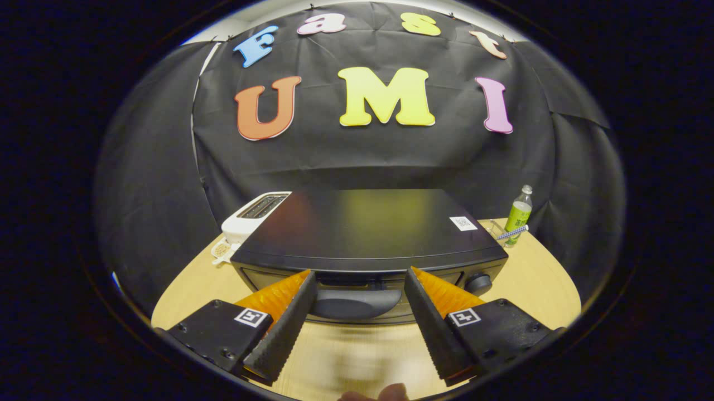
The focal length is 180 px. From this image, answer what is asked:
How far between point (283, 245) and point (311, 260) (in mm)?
45

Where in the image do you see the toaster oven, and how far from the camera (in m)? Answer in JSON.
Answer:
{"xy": [368, 239], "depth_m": 0.192}

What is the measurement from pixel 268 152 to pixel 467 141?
28.78 inches

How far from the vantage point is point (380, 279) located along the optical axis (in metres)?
0.150

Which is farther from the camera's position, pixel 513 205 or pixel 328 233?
pixel 513 205

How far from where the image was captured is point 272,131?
540mm

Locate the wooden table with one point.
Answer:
(546, 284)

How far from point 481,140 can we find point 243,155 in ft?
3.007

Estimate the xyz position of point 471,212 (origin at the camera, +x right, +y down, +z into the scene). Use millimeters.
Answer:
(450, 44, 644)

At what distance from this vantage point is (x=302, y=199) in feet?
0.998

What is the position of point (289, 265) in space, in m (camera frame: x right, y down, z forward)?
(-0.070, 0.069, 0.153)

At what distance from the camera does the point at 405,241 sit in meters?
0.184

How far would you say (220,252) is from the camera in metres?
0.367

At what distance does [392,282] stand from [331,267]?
5.9 cm

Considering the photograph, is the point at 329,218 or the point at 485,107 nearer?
the point at 329,218

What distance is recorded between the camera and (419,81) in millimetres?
476

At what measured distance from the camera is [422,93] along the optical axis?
494 millimetres

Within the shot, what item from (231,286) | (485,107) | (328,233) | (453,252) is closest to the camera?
(453,252)

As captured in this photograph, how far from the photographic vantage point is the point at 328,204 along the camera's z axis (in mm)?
278
